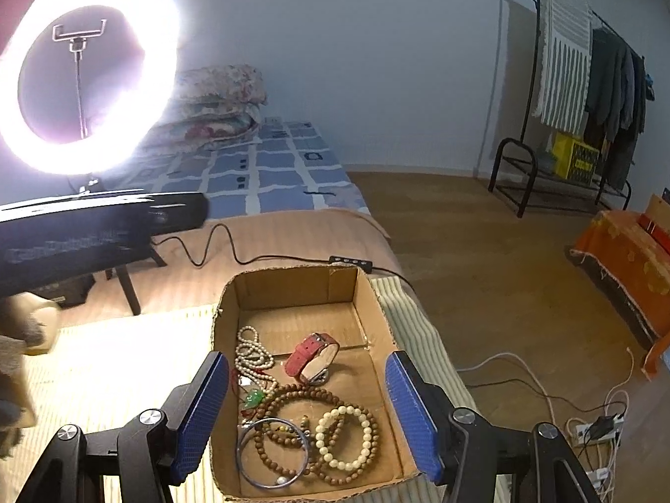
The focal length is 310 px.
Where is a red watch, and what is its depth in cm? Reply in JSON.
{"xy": [314, 353], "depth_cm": 28.6}
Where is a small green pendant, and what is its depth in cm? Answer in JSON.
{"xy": [254, 398], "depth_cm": 29.9}
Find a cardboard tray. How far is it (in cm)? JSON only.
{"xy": [287, 304], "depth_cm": 40.0}
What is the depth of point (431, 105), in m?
1.462
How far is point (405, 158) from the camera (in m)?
1.684
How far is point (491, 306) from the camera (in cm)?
86.5
